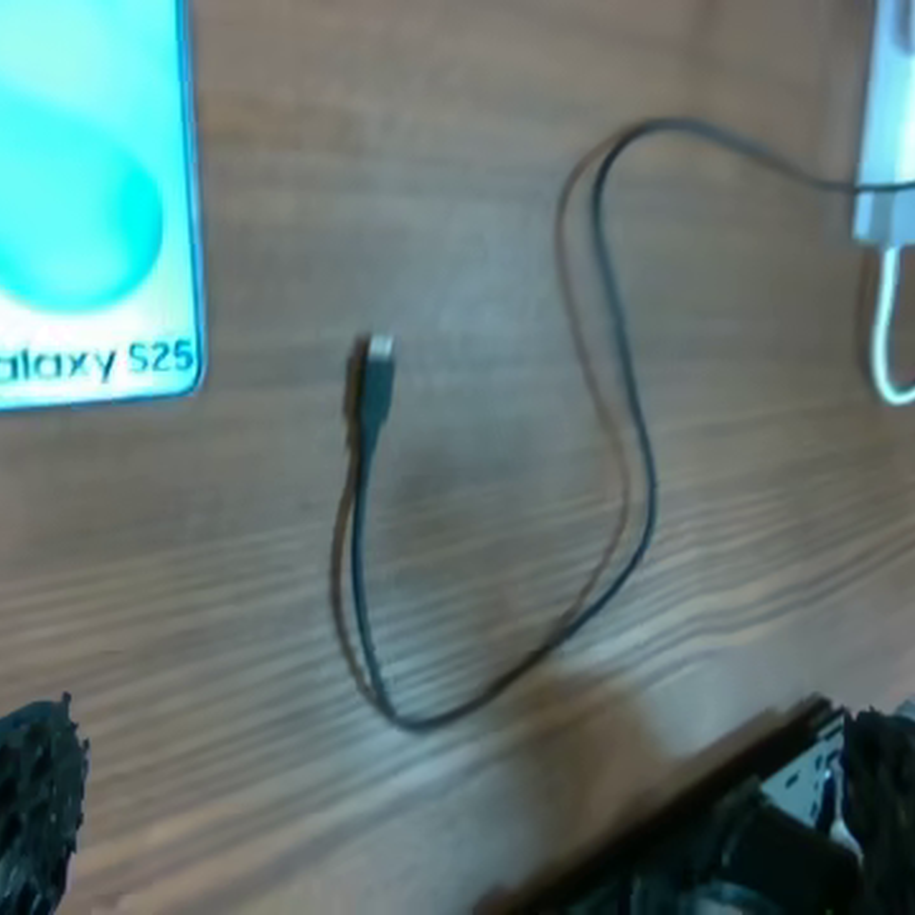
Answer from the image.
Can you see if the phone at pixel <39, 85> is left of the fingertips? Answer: Yes.
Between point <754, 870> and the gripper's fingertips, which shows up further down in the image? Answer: Point <754, 870>.
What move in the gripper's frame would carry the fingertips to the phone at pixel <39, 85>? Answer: Left: 0.112 m, up: 0.067 m, forward: 0.158 m.
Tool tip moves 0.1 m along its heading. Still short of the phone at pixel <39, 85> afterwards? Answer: Yes.
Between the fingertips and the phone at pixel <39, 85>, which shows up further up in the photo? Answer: The phone at pixel <39, 85>.
